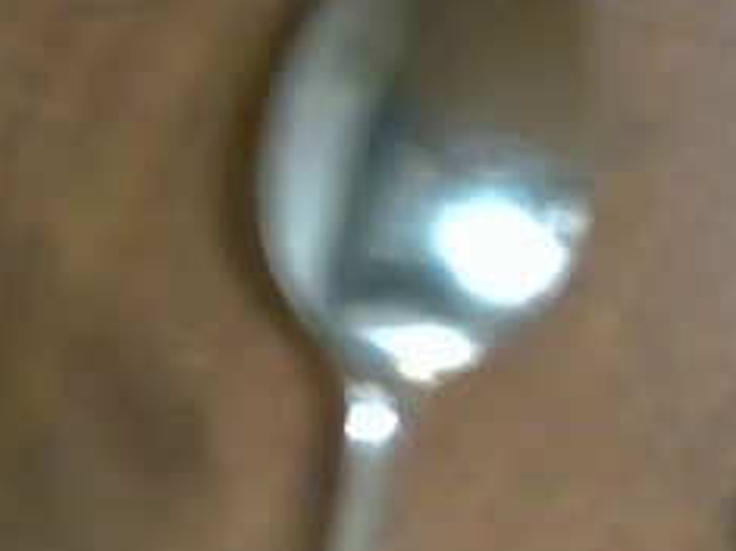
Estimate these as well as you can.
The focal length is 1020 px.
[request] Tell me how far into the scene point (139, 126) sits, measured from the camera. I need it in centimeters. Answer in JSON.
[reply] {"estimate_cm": 15.3}
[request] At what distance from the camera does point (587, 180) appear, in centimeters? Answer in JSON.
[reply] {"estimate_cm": 14.9}
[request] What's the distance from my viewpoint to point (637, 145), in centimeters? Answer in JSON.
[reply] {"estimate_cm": 14.8}
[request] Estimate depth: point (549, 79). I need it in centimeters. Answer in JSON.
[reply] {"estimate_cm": 14.7}
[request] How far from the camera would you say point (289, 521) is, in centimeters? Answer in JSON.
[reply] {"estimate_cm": 16.3}
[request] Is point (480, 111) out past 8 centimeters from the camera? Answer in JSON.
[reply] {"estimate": true}
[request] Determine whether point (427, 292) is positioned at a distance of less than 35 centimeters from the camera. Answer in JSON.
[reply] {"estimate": true}
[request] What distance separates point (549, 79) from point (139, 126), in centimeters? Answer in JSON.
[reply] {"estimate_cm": 5.9}
